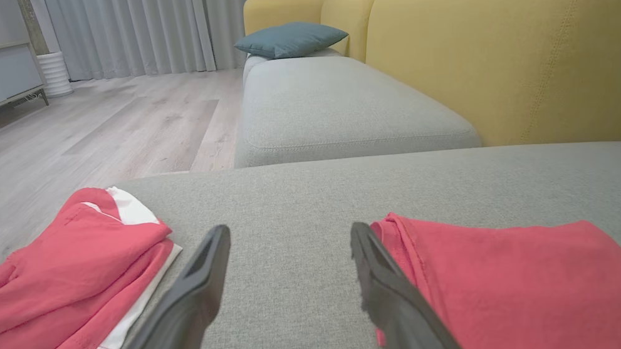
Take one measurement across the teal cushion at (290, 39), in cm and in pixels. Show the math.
Physical size ≈ 64.7 cm
Edges: (235, 46), (347, 33)
Size in the image = sqrt((347 - 235)^2 + (46 - 33)^2) = 113 px
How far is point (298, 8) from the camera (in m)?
2.498
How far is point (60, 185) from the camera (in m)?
1.272
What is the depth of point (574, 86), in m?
0.565
